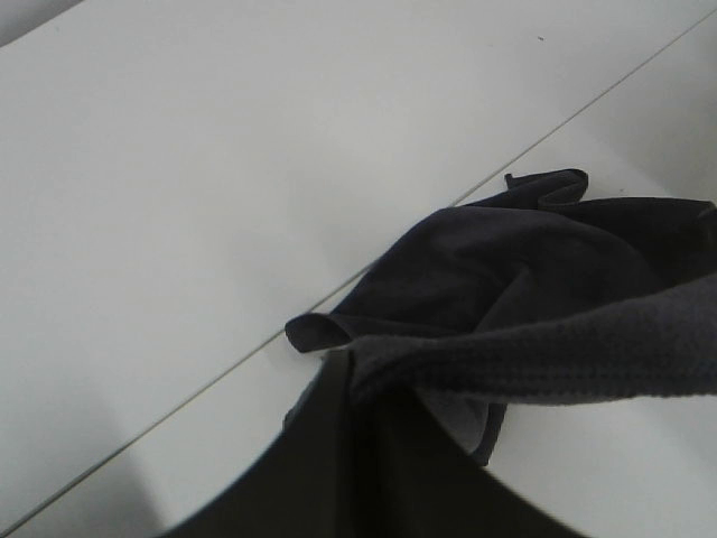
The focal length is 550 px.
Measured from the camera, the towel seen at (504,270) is 45.4cm away.
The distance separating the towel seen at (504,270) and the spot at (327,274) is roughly 15.9cm.
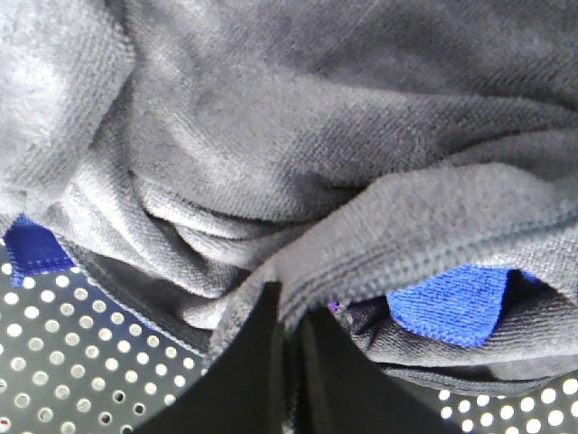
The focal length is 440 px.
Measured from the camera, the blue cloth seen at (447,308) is 16.3cm away.
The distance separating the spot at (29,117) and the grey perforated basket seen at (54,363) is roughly 11.6cm.
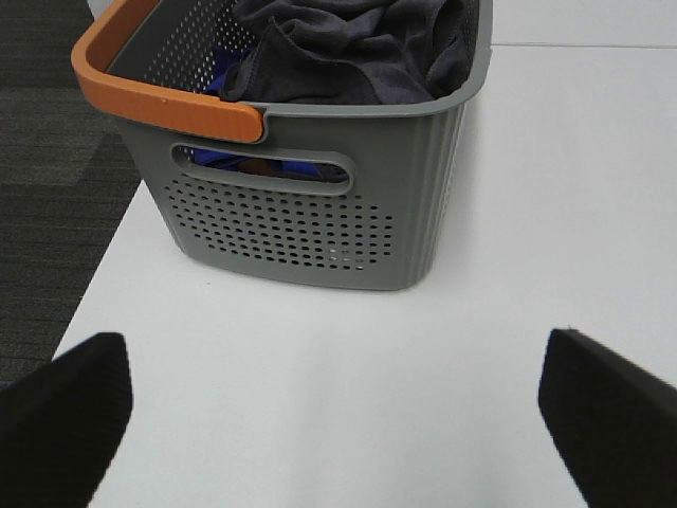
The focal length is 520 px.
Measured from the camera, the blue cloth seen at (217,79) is 52.6cm away.
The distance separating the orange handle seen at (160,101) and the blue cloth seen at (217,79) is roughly 23.9cm.
